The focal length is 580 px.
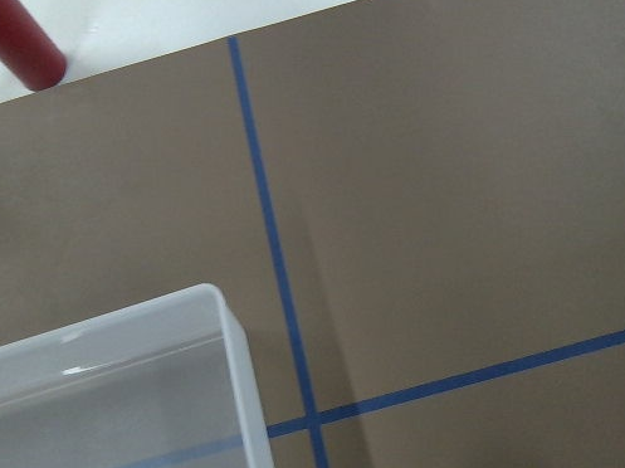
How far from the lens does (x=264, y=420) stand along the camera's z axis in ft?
1.570

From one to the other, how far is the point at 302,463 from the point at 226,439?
66 millimetres

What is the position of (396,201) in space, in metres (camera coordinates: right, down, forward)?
(0.077, -0.029, 0.535)

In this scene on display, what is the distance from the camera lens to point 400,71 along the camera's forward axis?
1.914ft

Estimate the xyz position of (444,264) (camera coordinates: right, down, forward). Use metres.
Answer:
(0.115, 0.027, 0.507)

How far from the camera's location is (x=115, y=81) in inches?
24.68

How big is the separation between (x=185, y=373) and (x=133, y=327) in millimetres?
76

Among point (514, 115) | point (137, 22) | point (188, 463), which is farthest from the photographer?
point (137, 22)

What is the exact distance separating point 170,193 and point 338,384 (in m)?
0.245

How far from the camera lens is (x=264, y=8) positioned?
699 millimetres

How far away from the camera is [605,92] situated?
546 mm

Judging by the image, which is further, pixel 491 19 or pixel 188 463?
pixel 491 19

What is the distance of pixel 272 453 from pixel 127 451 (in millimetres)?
123

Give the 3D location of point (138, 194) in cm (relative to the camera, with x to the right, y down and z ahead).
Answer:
(-16.9, -3.8, 57.4)

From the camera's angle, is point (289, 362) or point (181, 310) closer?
point (181, 310)

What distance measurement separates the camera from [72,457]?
49.0 centimetres

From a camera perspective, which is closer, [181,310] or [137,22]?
[181,310]

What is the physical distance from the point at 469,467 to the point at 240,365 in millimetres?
195

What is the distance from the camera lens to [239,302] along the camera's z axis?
52.1 cm

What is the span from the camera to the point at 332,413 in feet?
1.561

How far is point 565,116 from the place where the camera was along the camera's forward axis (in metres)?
0.542

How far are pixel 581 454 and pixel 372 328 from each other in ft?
0.613

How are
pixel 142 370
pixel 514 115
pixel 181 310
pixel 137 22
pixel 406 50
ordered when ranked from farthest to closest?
pixel 137 22
pixel 406 50
pixel 514 115
pixel 142 370
pixel 181 310
